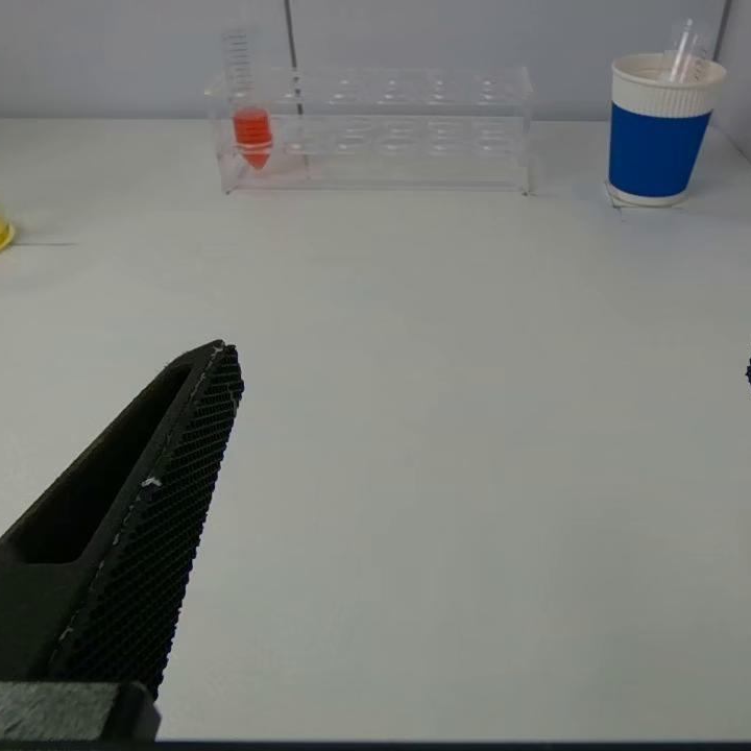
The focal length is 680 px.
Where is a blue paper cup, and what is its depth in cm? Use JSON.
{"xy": [662, 107], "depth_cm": 45.1}
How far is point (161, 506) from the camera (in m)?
0.093
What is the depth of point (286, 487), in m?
0.288
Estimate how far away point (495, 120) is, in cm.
54.3
